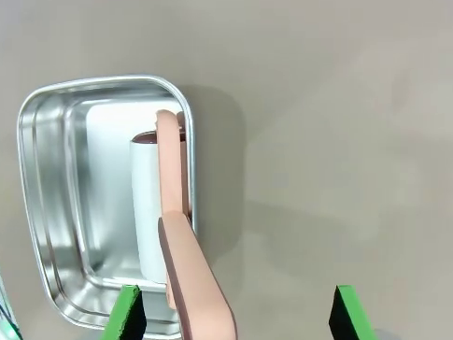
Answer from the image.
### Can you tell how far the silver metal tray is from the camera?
24.6 cm, roughly.

